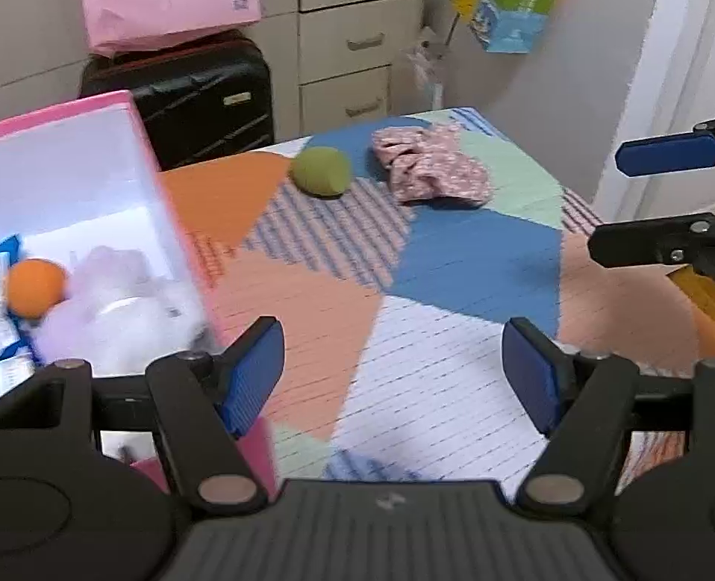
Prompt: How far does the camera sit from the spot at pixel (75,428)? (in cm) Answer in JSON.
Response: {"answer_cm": 7.3}

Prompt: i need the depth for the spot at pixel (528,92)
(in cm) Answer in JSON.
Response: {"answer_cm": 104.7}

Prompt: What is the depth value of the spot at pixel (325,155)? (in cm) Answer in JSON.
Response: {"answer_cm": 44.6}

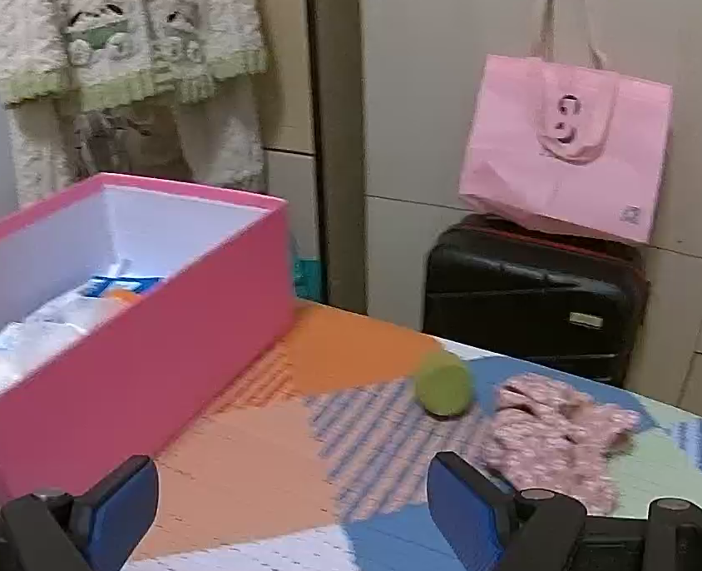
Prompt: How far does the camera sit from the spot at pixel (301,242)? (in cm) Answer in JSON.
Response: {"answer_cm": 145.4}

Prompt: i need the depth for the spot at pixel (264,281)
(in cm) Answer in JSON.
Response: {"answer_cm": 46.0}

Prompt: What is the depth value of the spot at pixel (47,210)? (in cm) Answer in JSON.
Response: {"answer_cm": 49.0}

